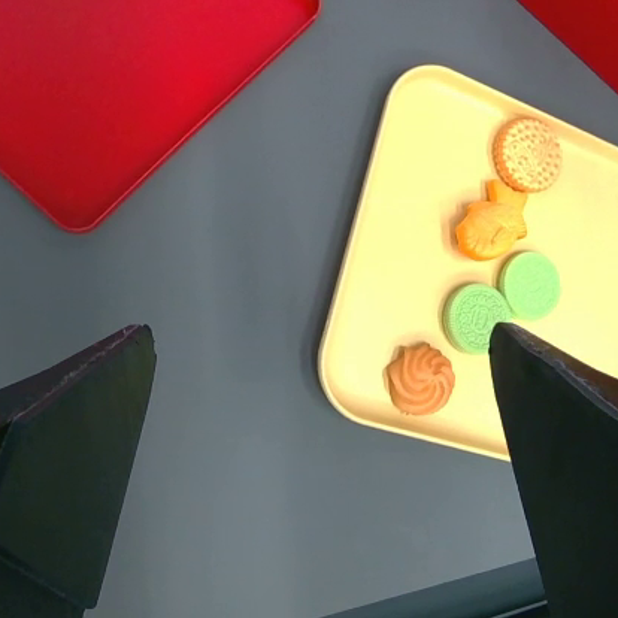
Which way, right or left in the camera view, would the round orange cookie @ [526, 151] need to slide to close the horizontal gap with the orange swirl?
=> left
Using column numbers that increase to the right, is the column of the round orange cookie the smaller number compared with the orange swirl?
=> no
